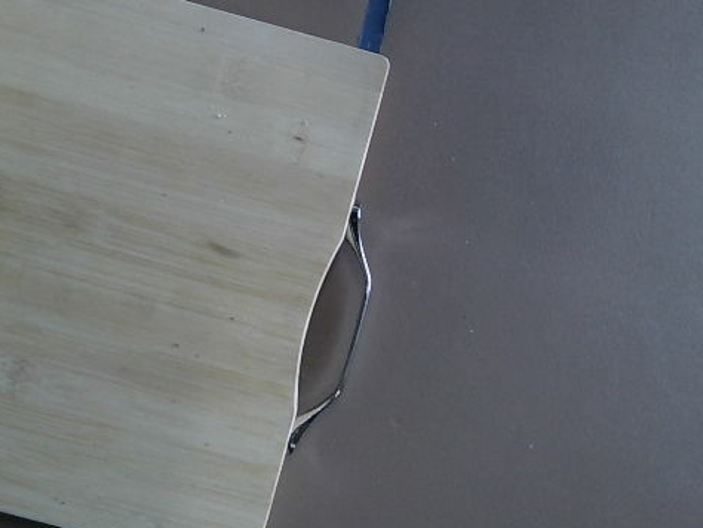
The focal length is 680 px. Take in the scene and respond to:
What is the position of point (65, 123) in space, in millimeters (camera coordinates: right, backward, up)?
(-123, -291, 61)

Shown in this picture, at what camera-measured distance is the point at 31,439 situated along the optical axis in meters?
0.302

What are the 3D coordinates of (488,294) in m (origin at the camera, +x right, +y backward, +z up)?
(0.064, -0.321, -0.014)

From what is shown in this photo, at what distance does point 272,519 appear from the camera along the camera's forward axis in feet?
1.066

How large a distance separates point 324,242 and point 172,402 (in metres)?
0.099

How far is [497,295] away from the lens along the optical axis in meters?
0.321

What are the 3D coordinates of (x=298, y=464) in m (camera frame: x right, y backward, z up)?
(-0.025, -0.323, -0.095)

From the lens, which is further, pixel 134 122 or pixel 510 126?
pixel 510 126

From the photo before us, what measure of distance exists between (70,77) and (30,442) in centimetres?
16.3

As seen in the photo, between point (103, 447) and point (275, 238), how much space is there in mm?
123

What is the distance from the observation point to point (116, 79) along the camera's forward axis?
292 mm

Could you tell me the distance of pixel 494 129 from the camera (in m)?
0.314

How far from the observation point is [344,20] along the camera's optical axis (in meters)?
0.306

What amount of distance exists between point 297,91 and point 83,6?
98 mm

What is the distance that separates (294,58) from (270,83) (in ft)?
0.049

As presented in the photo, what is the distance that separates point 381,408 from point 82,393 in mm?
137

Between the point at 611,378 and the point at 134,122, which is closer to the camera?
the point at 134,122

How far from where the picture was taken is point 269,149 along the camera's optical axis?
298 mm

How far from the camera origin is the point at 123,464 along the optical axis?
1.003 ft

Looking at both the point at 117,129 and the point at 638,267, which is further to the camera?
the point at 638,267

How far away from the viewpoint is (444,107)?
312 mm
